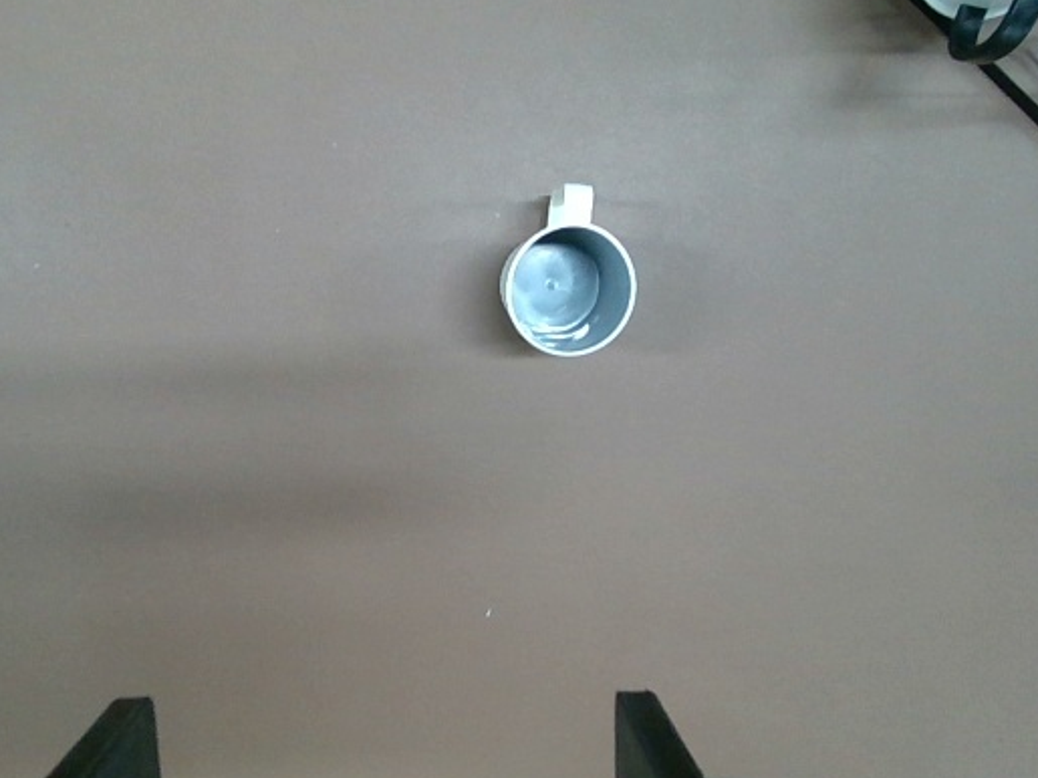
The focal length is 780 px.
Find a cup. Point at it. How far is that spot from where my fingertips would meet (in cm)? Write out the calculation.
Where the fingertips would meet: pixel (389, 706), depth ≈ 16.4 cm
Cup: pixel (567, 287), depth ≈ 57.4 cm
Forward = object depth - fingertip depth = 57.4 - 16.4 = 41.0 cm
Right of the fingertips ≈ 10.4 cm
Down from the fingertips ≈ -15.9 cm
Distance = √(forward² + right² + down²) = √(41.0² + 10.4² + (-15.9)²) = 45.2 cm
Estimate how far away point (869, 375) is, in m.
0.59
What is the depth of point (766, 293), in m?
0.58
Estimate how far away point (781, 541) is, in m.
0.62
